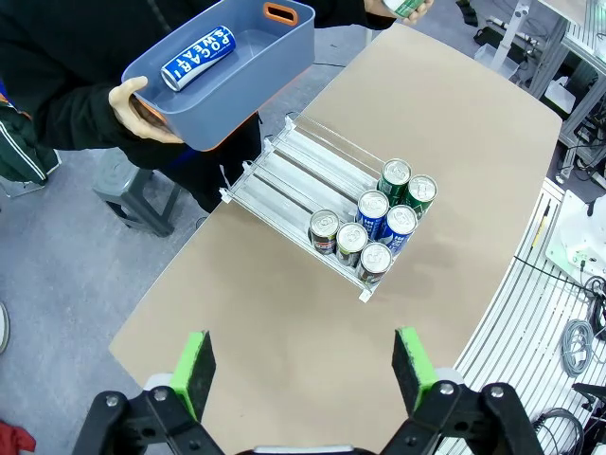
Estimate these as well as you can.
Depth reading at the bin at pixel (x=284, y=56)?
459 millimetres

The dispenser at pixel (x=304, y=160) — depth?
748 millimetres

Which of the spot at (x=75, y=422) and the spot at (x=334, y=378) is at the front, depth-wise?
the spot at (x=334, y=378)

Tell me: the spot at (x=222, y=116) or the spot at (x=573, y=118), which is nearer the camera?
the spot at (x=222, y=116)

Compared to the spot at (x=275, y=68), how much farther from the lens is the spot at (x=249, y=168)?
285 millimetres

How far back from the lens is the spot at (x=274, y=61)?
449 millimetres

